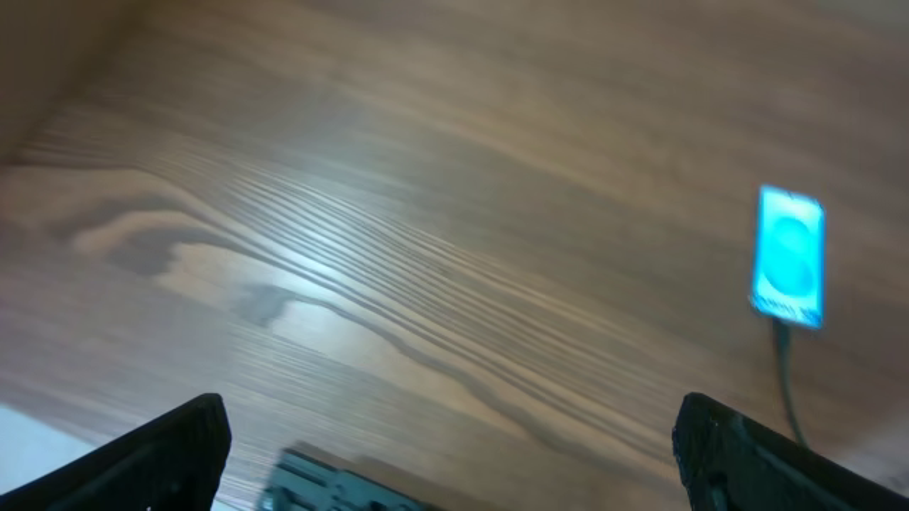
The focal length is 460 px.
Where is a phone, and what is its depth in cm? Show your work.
Pixel: (787, 288)
Edge pixels: (756, 254), (823, 259)
Apparent size = √((823 − 756)² + (259 − 254)²) = 67 px
Actual size ≈ 7.4 cm
Distance = focal length × actual size / apparent size = 460 × 7.4 / 67 = 50.8 cm
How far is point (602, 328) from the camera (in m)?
0.454
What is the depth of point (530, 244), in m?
0.480
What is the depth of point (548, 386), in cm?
43.3
